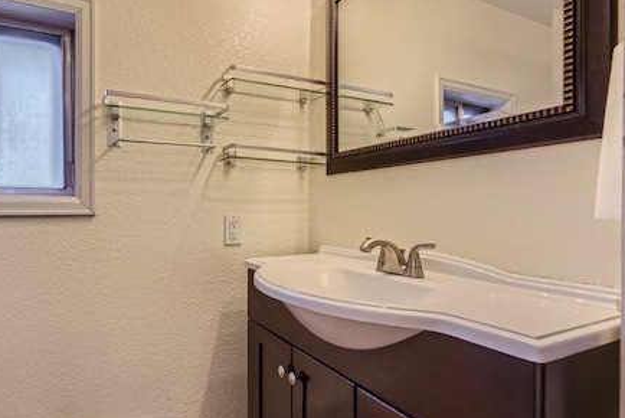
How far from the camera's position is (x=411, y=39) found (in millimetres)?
1197

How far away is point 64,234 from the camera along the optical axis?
1.06 meters

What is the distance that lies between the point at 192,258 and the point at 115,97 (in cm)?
59

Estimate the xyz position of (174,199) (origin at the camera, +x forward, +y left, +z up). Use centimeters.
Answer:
(125, 48, 3)

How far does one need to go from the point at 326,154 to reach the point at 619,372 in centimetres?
104

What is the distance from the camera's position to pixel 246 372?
4.61ft

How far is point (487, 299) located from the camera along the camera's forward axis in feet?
2.68

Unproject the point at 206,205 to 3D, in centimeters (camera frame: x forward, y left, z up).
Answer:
(131, 39, 1)

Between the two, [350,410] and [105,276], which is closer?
[350,410]

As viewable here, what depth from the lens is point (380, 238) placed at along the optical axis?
1.26 metres

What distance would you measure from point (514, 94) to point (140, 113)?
3.44ft

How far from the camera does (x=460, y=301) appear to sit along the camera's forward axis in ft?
2.58

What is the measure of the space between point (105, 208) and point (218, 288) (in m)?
0.48

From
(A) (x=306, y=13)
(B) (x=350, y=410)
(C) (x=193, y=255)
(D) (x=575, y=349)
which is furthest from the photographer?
(A) (x=306, y=13)

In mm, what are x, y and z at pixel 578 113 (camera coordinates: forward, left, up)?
(836, -509, 187)

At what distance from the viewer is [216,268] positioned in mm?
1339

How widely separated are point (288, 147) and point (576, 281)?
988 mm

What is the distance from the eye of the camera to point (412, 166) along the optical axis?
117 cm

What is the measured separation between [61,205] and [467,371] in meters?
1.11

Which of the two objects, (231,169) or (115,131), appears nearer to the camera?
(115,131)

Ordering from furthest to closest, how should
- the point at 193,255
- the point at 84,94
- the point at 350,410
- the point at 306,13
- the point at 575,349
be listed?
1. the point at 306,13
2. the point at 193,255
3. the point at 84,94
4. the point at 350,410
5. the point at 575,349

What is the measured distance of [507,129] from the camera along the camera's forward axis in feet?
3.10

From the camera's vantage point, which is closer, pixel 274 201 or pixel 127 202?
pixel 127 202
